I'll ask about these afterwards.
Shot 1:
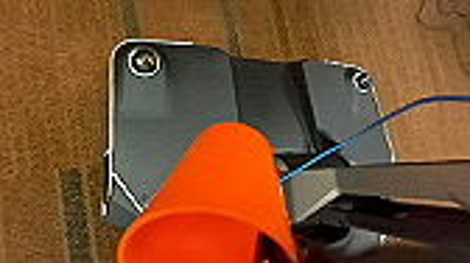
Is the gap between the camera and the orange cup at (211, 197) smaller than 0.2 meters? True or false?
True

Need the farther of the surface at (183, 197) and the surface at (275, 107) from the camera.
surface at (275, 107)

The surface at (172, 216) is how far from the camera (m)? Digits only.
0.120

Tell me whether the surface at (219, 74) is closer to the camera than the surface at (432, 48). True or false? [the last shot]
True

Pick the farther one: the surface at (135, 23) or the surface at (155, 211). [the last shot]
surface at (135, 23)

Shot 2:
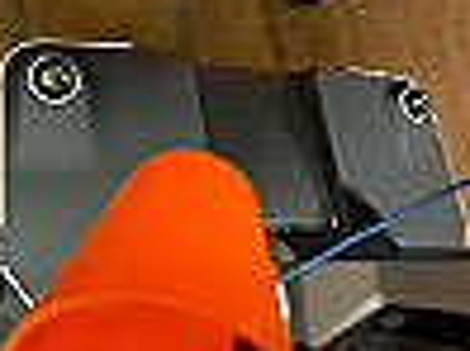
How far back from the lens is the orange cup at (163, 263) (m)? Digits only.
0.110

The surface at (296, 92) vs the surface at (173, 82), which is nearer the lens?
surface at (173, 82)

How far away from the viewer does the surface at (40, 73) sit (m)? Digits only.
0.456

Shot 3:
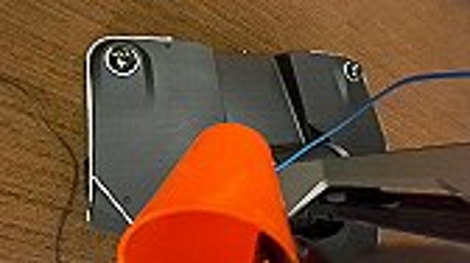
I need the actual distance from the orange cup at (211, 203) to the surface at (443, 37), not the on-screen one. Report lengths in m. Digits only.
1.632

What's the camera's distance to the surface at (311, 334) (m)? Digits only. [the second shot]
0.461

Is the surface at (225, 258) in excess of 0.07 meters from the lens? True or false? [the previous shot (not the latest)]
True

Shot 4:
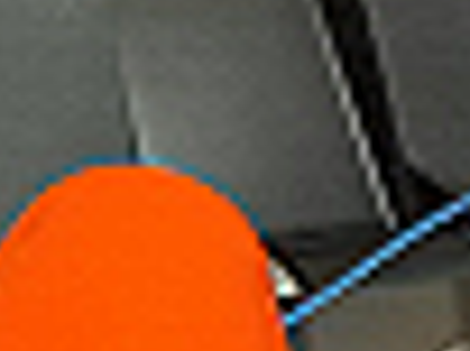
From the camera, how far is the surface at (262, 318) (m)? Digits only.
0.145

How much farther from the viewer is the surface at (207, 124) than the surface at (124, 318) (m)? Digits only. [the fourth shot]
0.437

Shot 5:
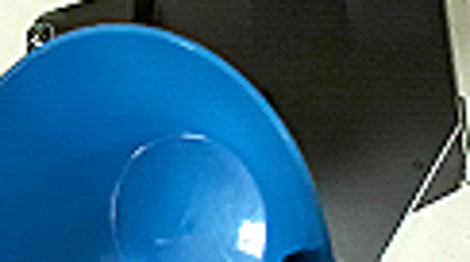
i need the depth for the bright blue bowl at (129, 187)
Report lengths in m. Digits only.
0.191

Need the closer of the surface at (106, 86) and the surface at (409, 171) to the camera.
surface at (106, 86)

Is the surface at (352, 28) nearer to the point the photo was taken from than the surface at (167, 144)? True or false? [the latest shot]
False

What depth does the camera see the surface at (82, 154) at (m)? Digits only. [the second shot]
0.454

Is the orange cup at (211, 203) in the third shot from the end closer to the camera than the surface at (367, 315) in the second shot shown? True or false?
True

